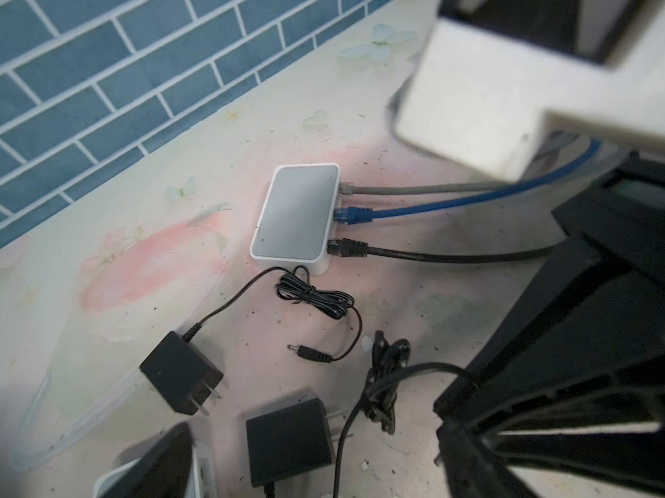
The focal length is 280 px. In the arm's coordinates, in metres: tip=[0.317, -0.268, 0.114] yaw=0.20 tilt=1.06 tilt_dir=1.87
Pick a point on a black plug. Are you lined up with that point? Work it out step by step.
Black plug: pixel (181, 374)
Going straight down, the gripper lands at: (341, 451)
Gap right in the picture ≈ -0.110 m
Gap up in the picture ≈ 0.046 m
Picture right, in the arm's axes = (cos(yaw), sin(yaw)) = (cos(0.20), sin(0.20)) = (0.980, 0.199)
Picture up, in the arm's axes = (-sin(yaw), cos(yaw)) = (-0.199, 0.980)
Move = gap right * picture right + gap up * picture up = -0.110 * (0.980, 0.199) + 0.046 * (-0.199, 0.980) = (-0.117, 0.023) m
Target = tip + move = (0.317, -0.268) + (-0.117, 0.023) = (0.200, -0.245) m
Length of the move = sqrt((-0.117)^2 + 0.023^2) = 0.119 m
Lined up (within 0.02 m)? 0.119 >= 0.02, so no
